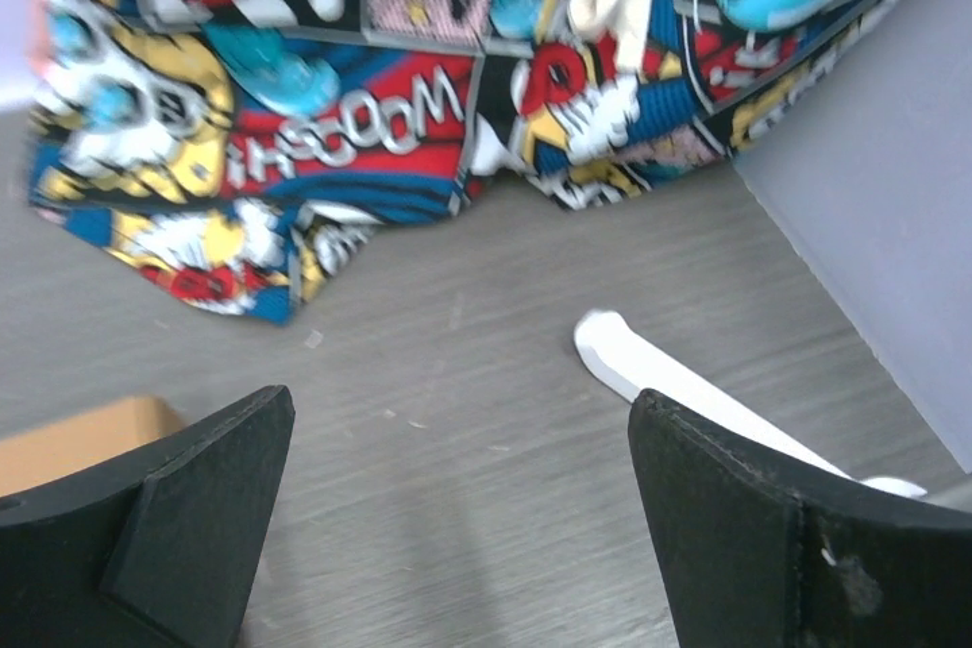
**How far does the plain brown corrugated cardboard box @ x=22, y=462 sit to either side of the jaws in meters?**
Left: 0.202m.

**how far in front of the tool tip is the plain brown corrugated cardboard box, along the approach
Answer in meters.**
0.043m.

